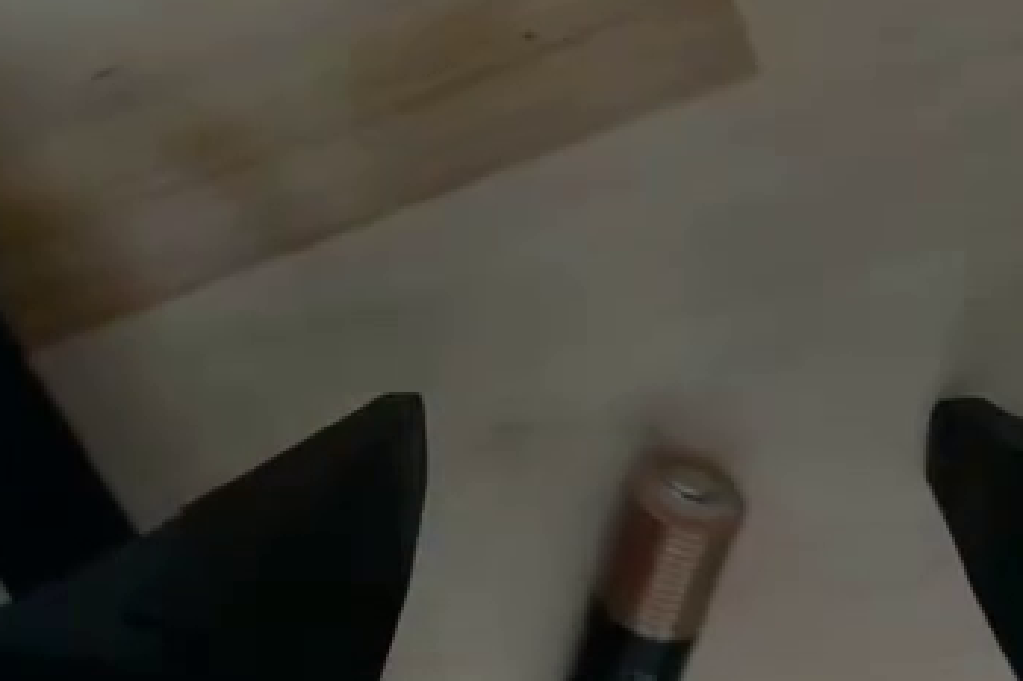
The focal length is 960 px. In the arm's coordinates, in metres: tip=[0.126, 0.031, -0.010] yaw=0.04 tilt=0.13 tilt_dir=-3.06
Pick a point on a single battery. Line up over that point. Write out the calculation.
Single battery: at (647, 620)
Going straight down, the gripper lands at: (682, 433)
Gap right in the picture ≈ -0.004 m
Gap up in the picture ≈ -0.025 m
Picture right, in the arm's axes = (cos(yaw), sin(yaw)) = (cos(0.04), sin(0.04)) = (0.999, 0.040)
Picture up, in the arm's axes = (-sin(yaw), cos(yaw)) = (-0.040, 0.999)
Move = gap right · picture right + gap up · picture up = -0.004 · (0.999, 0.040) + (-0.025) · (-0.040, 0.999) = (-0.003, -0.025) m
Goal = tip + move = (0.126, 0.031) + (-0.003, -0.025) = (0.123, 0.006) m
Length of the move = √((-0.003)² + (-0.025)²) = 0.025 m
Lined up to begin with (within 0.02 m)? 0.025 ≥ 0.02, so no
